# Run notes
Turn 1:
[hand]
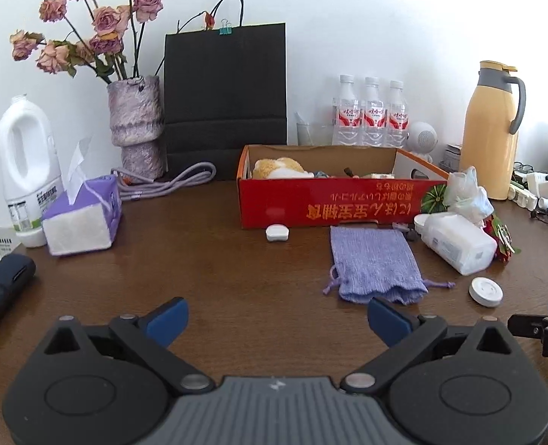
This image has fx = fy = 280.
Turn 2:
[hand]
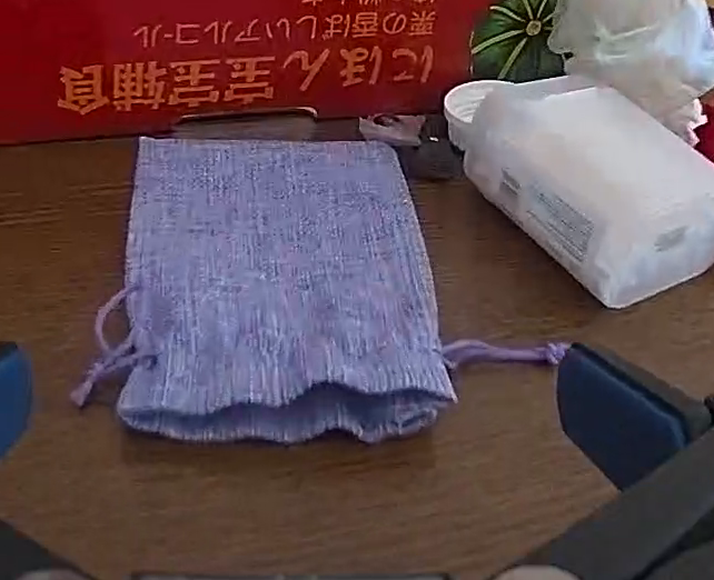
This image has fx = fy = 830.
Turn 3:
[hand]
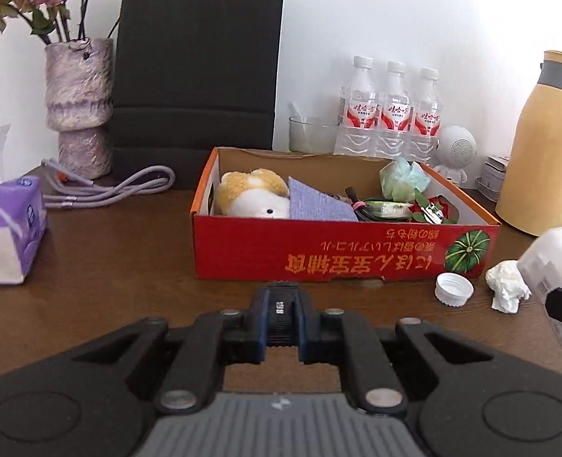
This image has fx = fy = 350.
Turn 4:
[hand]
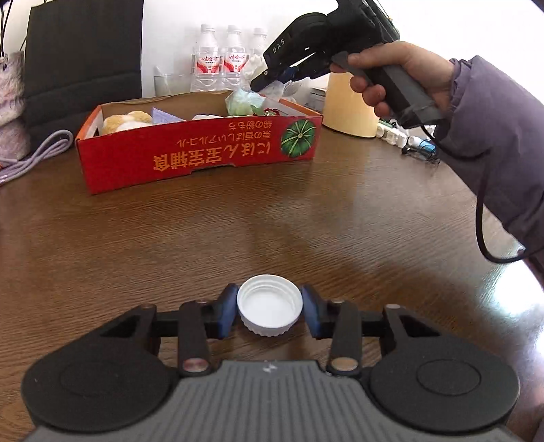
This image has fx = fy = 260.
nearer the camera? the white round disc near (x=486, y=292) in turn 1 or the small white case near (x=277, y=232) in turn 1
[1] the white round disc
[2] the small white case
1
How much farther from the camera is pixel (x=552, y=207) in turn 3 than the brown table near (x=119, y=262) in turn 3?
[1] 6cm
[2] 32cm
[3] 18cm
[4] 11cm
4
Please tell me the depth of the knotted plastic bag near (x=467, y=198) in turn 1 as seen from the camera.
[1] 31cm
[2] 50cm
1
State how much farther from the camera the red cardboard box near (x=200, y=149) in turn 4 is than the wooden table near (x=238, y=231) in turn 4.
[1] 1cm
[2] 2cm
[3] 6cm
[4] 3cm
3
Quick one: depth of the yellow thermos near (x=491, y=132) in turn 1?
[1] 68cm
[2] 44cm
2
